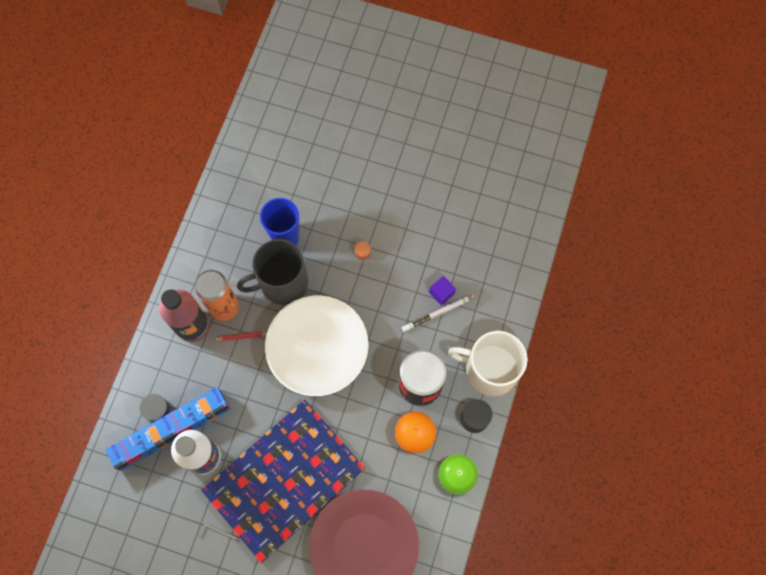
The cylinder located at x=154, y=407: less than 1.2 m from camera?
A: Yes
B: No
B
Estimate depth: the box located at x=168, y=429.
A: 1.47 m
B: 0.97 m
A
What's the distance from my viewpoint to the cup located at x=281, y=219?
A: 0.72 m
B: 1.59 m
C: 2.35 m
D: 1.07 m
B
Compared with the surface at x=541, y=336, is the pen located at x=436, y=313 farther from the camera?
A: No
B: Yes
A
